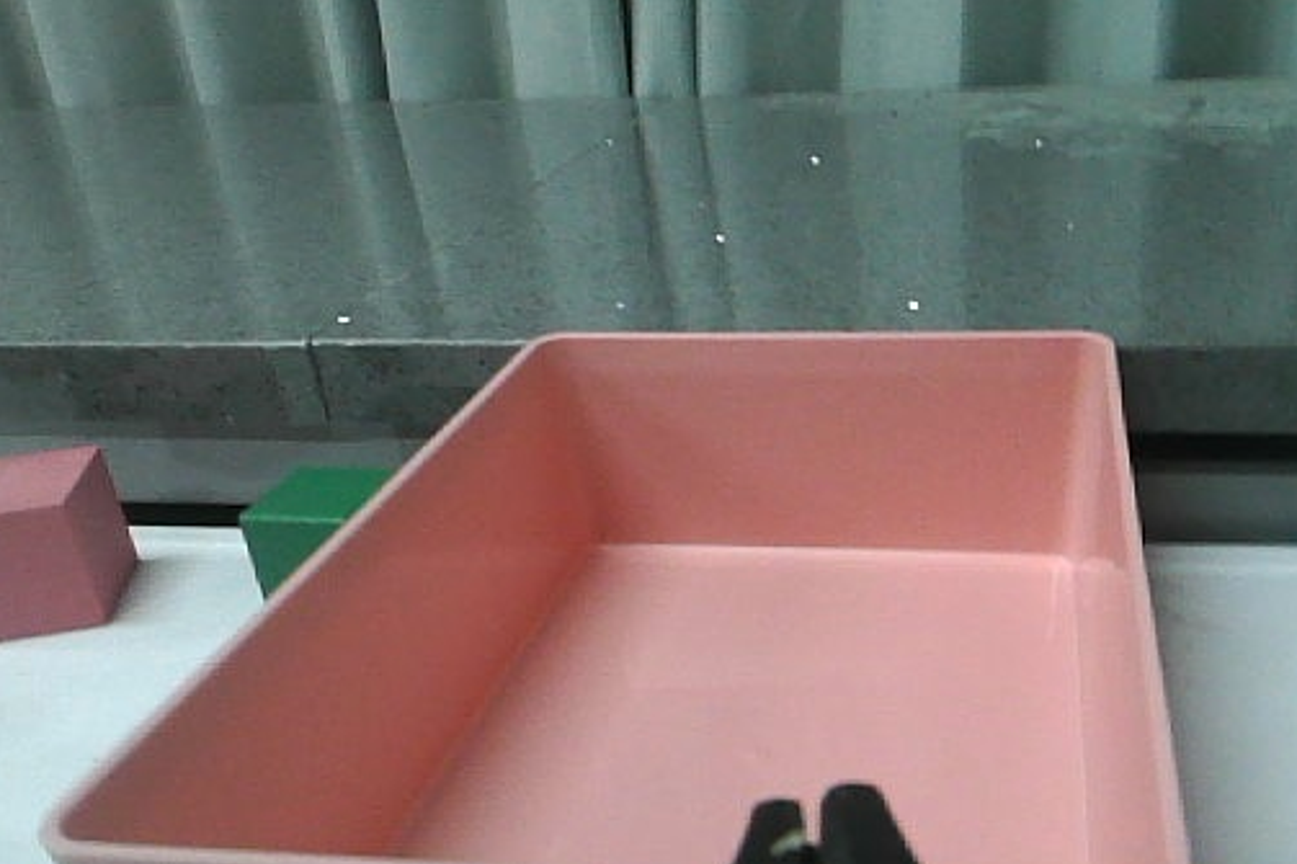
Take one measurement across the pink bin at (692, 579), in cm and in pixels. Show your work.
Actual size ≈ 24.8 cm
Opposite edges: (90, 783), (1158, 676)
Size in the image = sqrt((1158 - 90)^2 + (783 - 676)^2) = 1073 px
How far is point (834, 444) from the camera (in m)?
0.52
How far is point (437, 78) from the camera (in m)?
1.09
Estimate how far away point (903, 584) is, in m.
0.52
